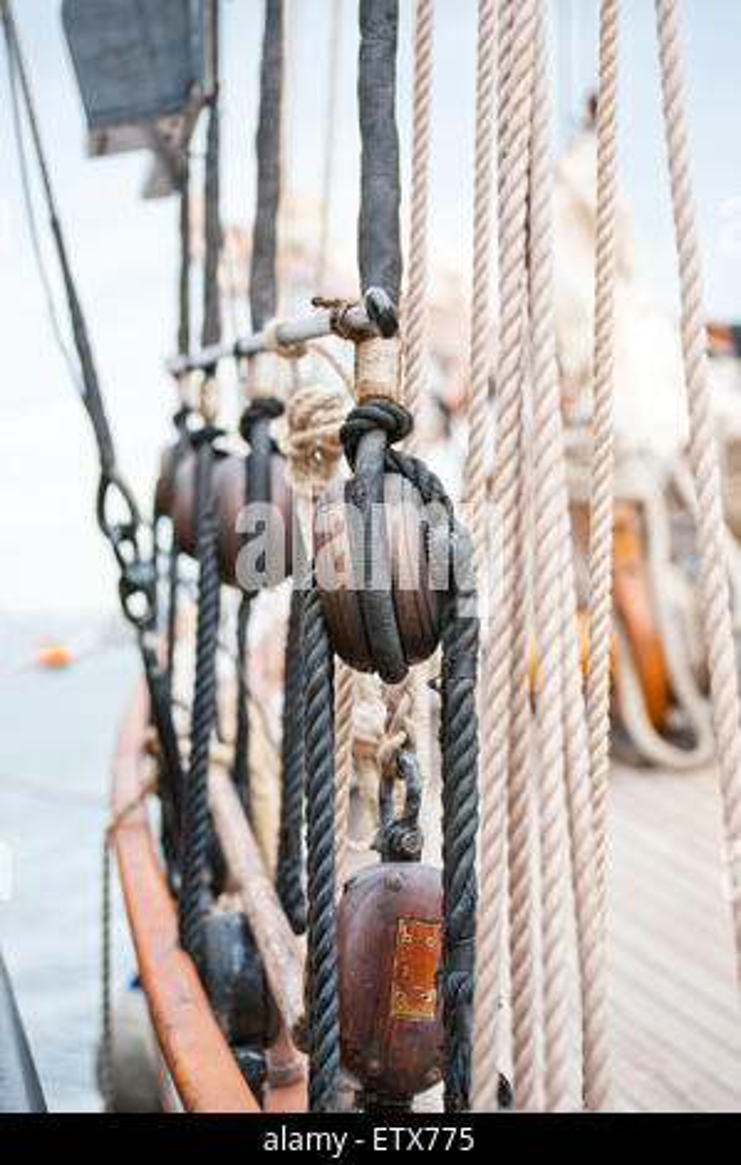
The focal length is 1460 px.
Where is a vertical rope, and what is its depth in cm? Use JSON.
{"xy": [323, 861], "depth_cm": 111.7}
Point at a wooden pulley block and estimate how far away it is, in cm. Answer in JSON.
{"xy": [390, 980], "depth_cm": 125.6}
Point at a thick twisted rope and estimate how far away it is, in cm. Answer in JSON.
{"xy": [199, 712], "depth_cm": 183.7}
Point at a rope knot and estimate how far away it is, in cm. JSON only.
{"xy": [372, 422], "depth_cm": 111.9}
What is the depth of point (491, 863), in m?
1.04
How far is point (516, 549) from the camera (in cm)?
112.0
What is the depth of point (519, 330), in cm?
113.5
